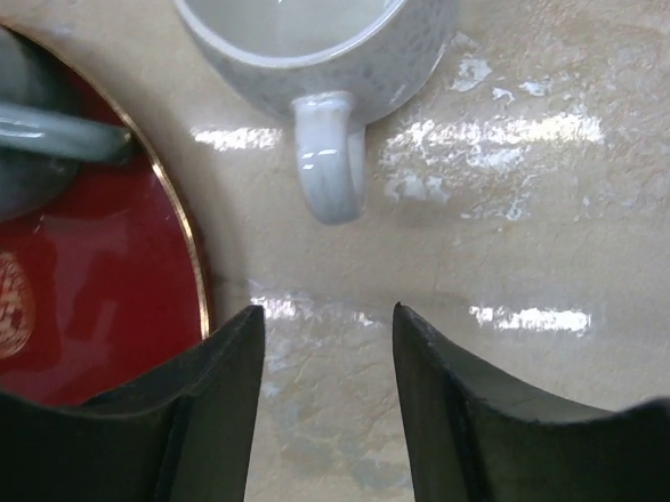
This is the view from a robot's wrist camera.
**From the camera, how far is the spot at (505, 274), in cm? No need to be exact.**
Its depth is about 20 cm.

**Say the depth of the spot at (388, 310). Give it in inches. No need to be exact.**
Looks like 9 in.

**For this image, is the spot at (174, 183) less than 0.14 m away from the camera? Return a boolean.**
false

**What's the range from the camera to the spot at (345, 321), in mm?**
Around 221 mm.

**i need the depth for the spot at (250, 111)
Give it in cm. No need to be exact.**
Estimated at 21 cm.

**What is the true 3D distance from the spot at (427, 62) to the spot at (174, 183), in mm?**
About 125 mm apart.

